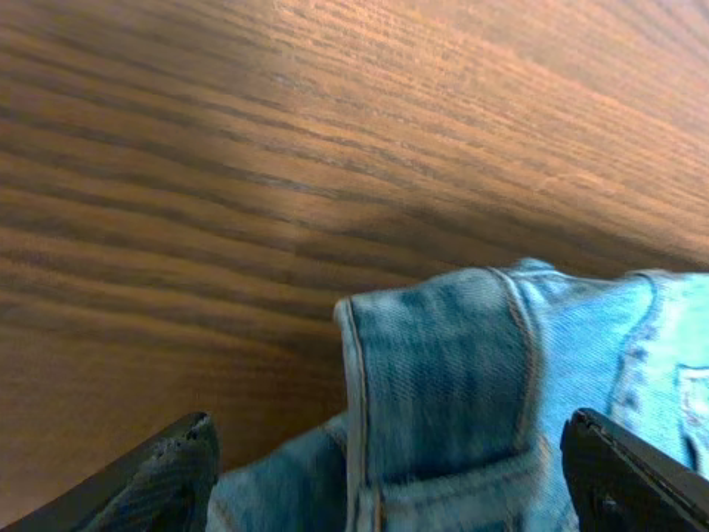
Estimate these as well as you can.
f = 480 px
Quick one: depth of point (322,495)?
A) 0.289 metres
B) 0.132 metres
C) 0.629 metres
B) 0.132 metres
Depth comparison between point (370,387) and point (359,123): which is farther?
A) point (370,387)
B) point (359,123)
B) point (359,123)
Which has the larger distance to the camera, point (389,110) or point (142,243)?
A) point (142,243)
B) point (389,110)
B) point (389,110)
Point (257,413) closer than 0.3 metres to the lens?
A) No
B) Yes
B) Yes
Checking: how far is point (34,486) from my camera right now?
A) 0.118 metres
B) 0.257 metres
A) 0.118 metres
